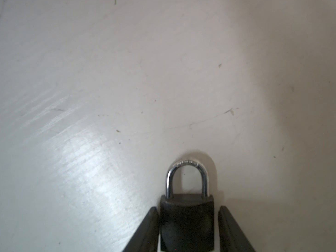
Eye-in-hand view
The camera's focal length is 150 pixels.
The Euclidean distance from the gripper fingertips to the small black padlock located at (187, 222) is 0.5 cm.
